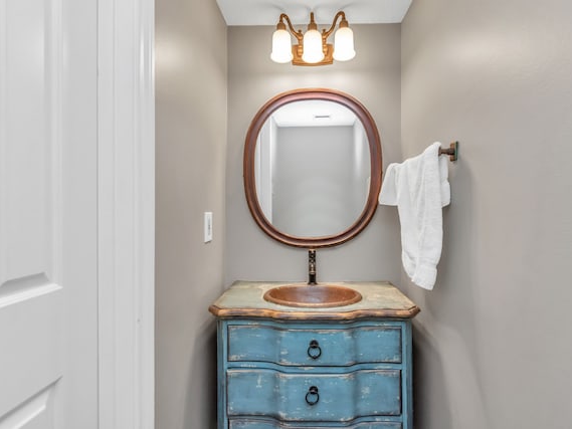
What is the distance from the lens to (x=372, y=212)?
5.55 feet

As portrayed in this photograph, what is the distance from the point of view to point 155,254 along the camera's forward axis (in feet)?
2.88

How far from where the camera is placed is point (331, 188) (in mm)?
1719

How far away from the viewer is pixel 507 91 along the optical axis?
0.78m

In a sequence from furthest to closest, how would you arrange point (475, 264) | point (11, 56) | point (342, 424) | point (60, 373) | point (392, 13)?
point (392, 13) > point (342, 424) > point (475, 264) > point (60, 373) > point (11, 56)

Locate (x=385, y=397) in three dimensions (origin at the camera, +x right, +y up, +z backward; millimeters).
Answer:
(385, -706, -1219)

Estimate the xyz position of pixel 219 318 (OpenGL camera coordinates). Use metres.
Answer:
(-0.26, -0.41, -1.27)

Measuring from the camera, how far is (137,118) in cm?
76

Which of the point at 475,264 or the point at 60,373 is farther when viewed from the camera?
the point at 475,264

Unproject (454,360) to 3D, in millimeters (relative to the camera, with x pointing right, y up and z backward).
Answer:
(572, -492, -1059)

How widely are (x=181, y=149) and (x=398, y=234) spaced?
1165 millimetres

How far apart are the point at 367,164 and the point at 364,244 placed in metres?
0.43

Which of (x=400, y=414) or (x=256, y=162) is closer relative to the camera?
(x=400, y=414)

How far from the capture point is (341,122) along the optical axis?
1705mm

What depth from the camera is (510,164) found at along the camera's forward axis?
2.54ft

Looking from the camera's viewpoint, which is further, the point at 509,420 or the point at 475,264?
the point at 475,264

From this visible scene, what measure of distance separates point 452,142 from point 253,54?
3.75ft

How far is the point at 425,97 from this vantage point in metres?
1.33

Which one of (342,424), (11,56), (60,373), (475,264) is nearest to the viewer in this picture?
(11,56)

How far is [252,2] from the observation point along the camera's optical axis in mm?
1508

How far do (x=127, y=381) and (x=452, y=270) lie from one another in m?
1.01

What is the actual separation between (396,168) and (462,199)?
14.0 inches

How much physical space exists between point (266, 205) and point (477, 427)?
125 cm
